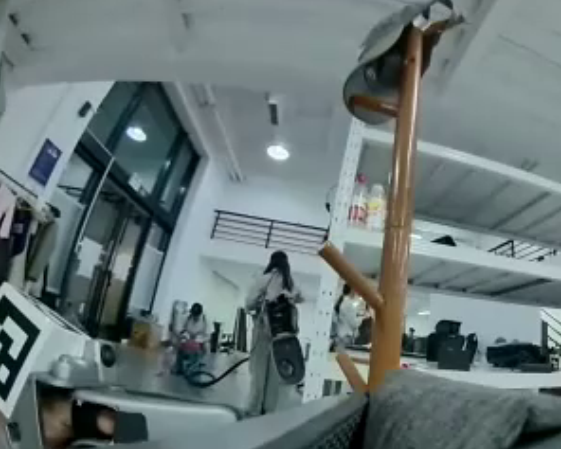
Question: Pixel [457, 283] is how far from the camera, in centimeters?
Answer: 120.4 cm

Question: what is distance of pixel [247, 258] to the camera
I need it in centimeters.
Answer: 649.7 cm

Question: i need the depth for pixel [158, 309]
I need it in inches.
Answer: 213.8 in

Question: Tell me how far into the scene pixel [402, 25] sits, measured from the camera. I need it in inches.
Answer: 15.3 in

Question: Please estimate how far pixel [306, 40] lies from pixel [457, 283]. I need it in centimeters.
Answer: 182.7 cm

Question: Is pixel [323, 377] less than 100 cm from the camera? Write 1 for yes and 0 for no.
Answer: 1

